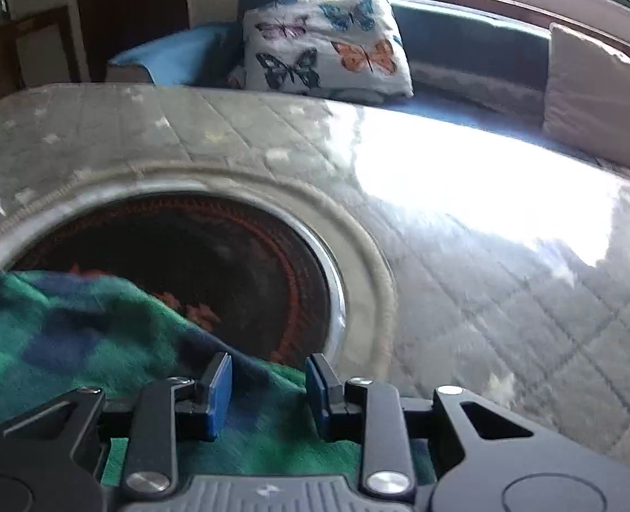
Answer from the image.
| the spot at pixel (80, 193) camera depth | 0.30 metres |
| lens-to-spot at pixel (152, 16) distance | 2.08 metres |
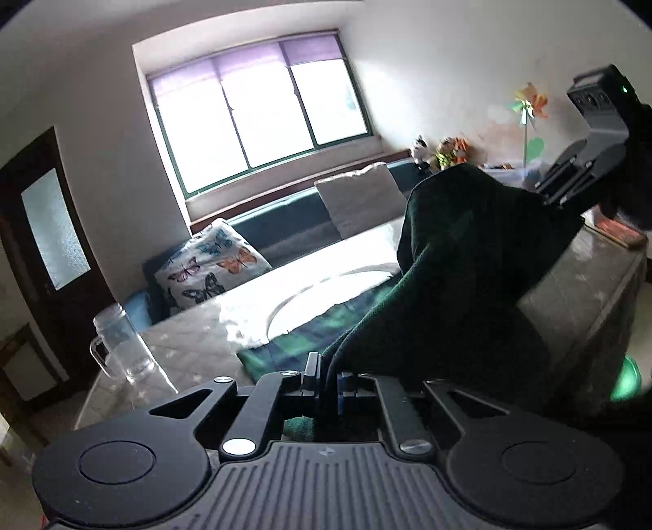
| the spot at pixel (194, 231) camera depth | 2.23 metres |
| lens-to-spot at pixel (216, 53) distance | 2.16 metres |
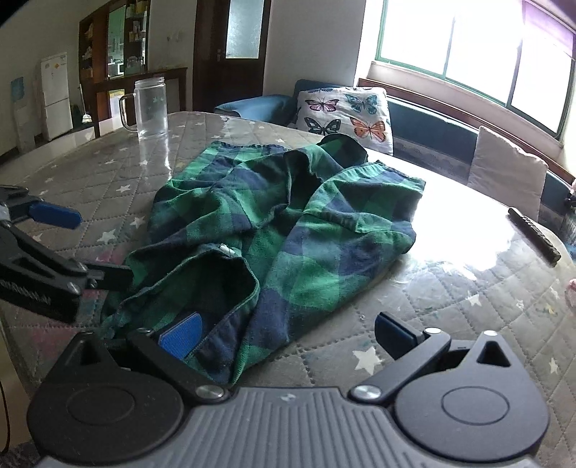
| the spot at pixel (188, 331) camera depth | 0.11 metres |
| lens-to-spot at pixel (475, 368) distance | 0.06 metres |
